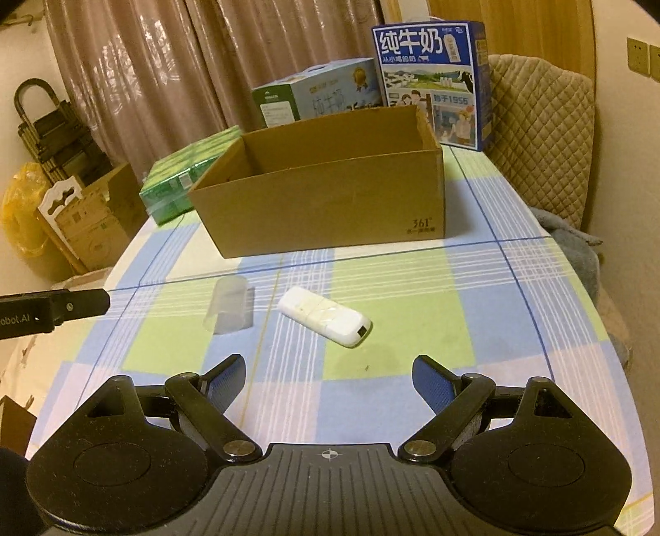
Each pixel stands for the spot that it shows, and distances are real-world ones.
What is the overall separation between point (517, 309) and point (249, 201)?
34.4 centimetres

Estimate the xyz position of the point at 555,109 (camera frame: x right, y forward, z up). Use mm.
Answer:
(557, 512, 434)

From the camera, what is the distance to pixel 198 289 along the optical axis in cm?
43.2

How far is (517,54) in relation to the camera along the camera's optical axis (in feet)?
1.568

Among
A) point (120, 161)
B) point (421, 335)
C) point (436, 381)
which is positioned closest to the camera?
point (436, 381)

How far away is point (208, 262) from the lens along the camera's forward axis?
474 millimetres

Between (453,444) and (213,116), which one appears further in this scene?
(213,116)

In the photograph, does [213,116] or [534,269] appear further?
[213,116]

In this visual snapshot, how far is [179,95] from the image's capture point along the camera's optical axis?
127.2 cm

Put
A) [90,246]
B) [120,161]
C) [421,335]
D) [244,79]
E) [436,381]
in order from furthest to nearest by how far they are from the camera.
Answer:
[120,161], [244,79], [90,246], [421,335], [436,381]

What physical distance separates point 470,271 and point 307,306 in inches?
7.61

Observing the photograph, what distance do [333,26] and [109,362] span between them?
1.494m

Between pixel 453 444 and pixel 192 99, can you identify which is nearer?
pixel 453 444

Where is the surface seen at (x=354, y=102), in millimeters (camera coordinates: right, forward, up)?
(52, 580, 393)

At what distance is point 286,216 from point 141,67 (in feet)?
5.331

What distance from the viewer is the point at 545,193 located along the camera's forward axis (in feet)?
2.166

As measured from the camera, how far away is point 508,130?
57.1cm

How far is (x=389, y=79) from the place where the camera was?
1.818 feet

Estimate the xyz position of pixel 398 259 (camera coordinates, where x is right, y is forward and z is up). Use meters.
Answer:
(0.086, 0.379, 0.032)

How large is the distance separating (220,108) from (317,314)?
4.877ft

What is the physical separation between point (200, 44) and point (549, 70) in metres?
1.460

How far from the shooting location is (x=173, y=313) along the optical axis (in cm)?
40.8

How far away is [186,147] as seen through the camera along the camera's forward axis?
0.709 m
